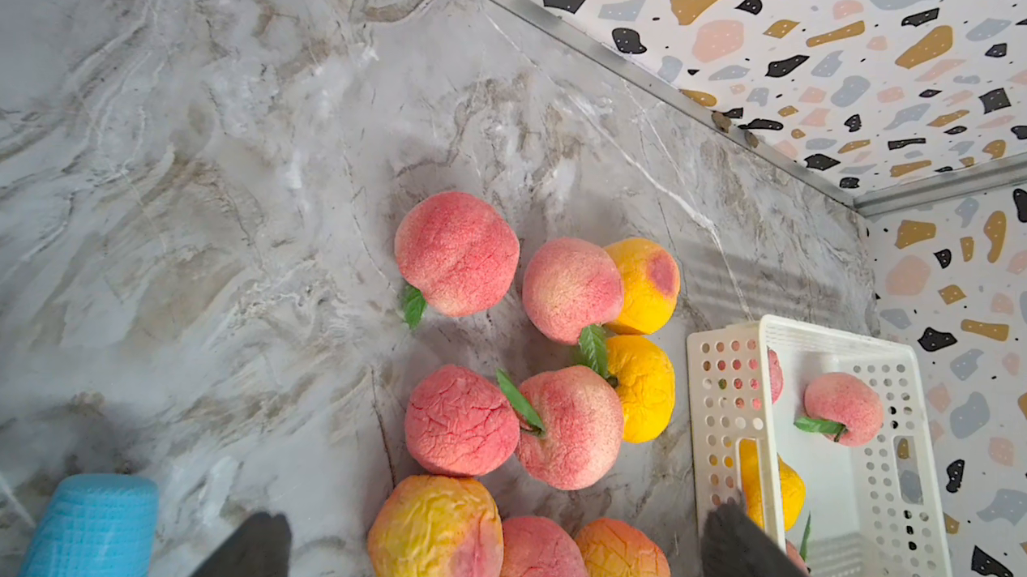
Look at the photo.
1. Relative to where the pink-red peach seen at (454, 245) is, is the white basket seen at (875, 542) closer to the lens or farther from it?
farther
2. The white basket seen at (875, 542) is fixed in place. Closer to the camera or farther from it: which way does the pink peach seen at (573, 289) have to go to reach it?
farther
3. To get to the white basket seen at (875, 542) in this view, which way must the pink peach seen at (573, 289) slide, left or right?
right
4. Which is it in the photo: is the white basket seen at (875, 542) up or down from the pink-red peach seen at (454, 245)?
down
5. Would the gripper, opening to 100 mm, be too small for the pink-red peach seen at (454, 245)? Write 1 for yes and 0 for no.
0
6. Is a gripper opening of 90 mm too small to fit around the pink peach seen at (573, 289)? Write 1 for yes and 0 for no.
0
